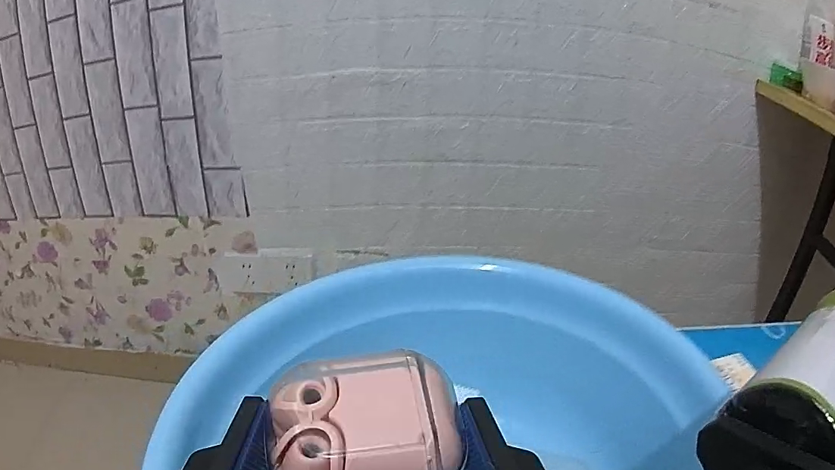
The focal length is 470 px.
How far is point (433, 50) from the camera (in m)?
0.608
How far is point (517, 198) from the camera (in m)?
0.732
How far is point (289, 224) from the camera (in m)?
0.802
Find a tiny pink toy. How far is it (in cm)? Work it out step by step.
Position in the image: (363, 437)
Endpoints: (268, 448), (455, 422)
Apparent size = √((455 − 268)² + (448 − 422)²) = 189 px
Real size ≈ 4.3 cm
Distance = focal length × real size / apparent size = 470 × 4.3 / 189 = 10.7 cm
